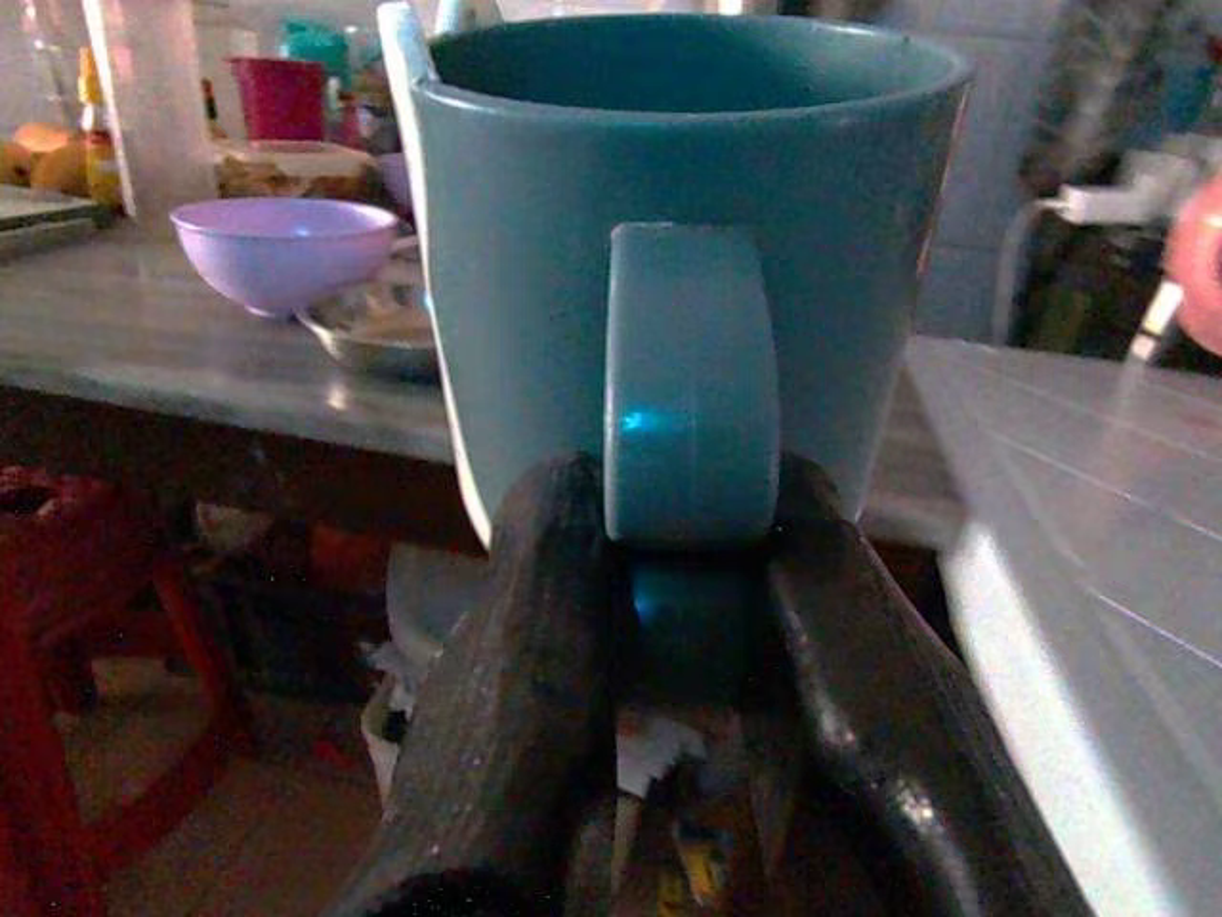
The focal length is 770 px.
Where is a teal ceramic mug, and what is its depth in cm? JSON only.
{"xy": [676, 209], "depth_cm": 8.7}
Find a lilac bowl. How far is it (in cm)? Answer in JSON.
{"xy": [270, 253], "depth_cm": 50.9}
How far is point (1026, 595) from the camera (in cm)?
29.6
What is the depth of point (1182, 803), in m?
0.200
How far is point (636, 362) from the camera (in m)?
0.072
